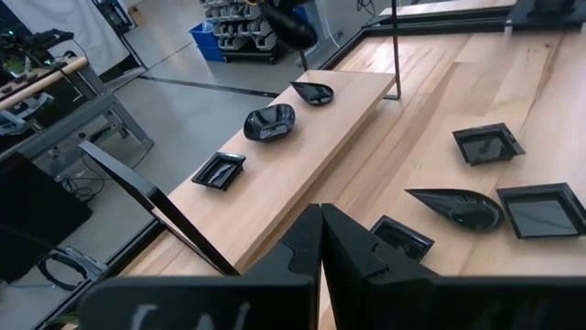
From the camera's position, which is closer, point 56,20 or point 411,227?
point 411,227

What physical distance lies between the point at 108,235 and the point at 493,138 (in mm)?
2156

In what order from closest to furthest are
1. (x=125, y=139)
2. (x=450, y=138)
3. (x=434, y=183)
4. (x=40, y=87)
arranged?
1. (x=434, y=183)
2. (x=450, y=138)
3. (x=40, y=87)
4. (x=125, y=139)

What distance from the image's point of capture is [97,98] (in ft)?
7.486

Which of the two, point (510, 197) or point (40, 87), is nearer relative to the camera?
point (510, 197)

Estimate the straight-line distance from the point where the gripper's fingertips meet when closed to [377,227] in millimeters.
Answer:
243

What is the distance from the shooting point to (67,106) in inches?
87.70

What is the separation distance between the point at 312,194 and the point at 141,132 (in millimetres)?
2575

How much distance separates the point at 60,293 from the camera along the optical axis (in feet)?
5.456

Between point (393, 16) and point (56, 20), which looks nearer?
point (393, 16)

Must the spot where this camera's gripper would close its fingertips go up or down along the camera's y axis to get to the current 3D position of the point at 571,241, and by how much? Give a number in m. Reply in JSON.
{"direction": "down", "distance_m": 0.049}

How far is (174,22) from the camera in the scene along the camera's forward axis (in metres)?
4.526

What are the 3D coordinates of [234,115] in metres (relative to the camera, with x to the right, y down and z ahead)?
(-0.521, -0.454, 2.551)

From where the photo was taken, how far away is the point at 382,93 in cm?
47.5

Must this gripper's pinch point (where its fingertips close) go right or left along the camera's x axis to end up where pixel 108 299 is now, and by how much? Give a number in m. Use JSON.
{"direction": "left", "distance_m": 0.032}

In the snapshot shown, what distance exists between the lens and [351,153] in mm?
459

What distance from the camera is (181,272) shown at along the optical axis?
39.4cm

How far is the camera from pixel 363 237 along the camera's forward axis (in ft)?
0.249

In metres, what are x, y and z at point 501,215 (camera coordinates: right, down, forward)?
(0.214, 0.050, 0.305)

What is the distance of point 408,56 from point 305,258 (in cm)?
65.0

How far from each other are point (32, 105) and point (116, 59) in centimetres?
217.2

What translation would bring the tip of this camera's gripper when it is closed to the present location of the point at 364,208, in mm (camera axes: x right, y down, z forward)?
(78, 32, 266)

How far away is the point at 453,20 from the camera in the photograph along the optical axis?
0.640 metres

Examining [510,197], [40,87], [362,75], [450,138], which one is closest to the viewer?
[510,197]

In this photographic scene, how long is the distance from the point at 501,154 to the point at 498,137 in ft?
0.099

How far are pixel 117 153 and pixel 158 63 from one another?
7.565 feet

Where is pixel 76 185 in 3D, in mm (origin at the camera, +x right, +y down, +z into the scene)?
(-1820, 147, 2440)
